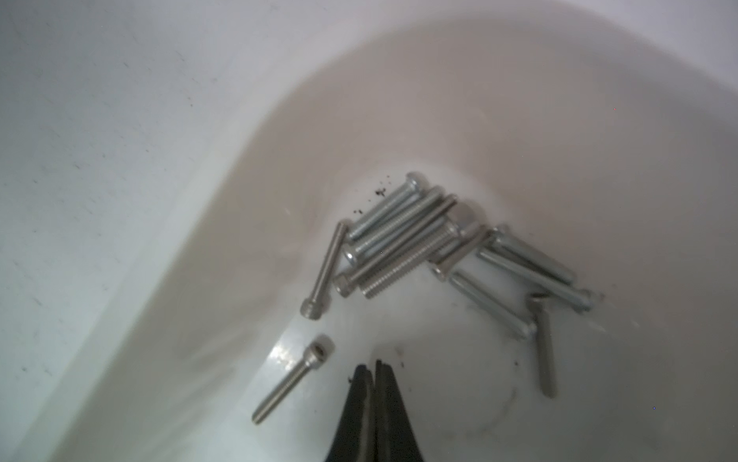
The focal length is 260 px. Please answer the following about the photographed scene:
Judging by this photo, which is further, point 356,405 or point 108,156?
point 108,156

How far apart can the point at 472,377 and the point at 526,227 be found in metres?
0.06

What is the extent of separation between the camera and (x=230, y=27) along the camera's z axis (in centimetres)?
11.6

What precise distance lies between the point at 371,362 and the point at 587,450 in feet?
0.28

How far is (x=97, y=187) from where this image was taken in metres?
0.11

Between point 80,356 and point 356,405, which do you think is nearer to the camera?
point 356,405

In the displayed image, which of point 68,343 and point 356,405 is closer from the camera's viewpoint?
point 356,405

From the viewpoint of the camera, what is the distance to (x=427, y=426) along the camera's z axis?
0.10 meters

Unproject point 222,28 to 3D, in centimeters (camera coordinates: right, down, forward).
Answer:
(-6.5, -8.4, 11.6)

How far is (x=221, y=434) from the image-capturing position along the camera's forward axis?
0.329 ft

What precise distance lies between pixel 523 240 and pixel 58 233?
0.19 metres

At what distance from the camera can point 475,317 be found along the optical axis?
0.10 meters

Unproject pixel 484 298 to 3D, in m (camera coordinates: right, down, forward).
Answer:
(0.044, 0.024, 0.102)

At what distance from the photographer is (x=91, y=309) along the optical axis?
10.9cm

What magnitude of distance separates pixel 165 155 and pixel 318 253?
3.08 inches

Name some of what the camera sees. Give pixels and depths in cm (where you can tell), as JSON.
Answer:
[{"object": "screws", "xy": [438, 246], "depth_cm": 10.1}, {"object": "storage box", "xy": [274, 157]}]

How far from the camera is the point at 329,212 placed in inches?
4.16

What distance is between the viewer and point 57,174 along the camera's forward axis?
0.371 ft
